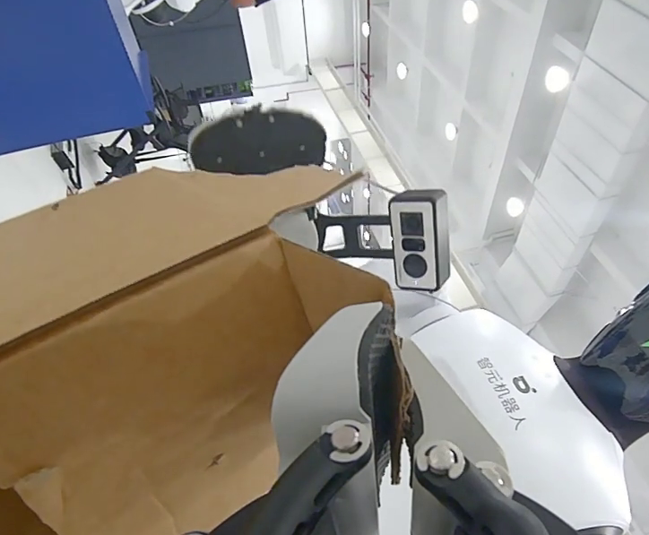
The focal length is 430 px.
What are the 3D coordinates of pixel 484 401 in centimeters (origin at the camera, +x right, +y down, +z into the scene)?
(14.2, 11.9, 35.8)

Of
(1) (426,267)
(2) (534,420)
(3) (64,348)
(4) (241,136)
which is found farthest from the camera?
(2) (534,420)

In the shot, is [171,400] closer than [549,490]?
Yes

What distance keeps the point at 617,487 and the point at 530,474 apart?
0.387ft

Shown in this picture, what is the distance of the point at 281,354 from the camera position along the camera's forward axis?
0.12 metres

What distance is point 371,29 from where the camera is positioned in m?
8.34

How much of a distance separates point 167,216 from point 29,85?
3.889 feet

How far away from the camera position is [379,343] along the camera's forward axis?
0.10 m

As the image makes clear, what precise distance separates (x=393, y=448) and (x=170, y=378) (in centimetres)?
5.9

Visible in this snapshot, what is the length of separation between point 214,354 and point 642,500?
20.128 feet

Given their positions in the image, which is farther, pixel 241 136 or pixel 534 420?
pixel 534 420

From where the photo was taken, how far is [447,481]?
0.234 feet

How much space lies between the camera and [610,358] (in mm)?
449

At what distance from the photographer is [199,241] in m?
0.11

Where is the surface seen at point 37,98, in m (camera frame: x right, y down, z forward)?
(-0.635, -0.372, 1.097)

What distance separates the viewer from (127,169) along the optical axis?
11.099ft

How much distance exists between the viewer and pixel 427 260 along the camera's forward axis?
0.29 metres

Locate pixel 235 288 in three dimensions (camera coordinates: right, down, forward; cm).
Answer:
(-2.2, 0.5, 11.0)

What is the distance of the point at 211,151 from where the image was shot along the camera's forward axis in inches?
7.95

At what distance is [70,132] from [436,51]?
6.72 m

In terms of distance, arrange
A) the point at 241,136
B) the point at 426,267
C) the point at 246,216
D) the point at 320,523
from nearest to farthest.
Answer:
1. the point at 320,523
2. the point at 246,216
3. the point at 241,136
4. the point at 426,267

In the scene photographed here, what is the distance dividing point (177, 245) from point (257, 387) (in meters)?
0.04

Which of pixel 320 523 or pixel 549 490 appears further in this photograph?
pixel 549 490
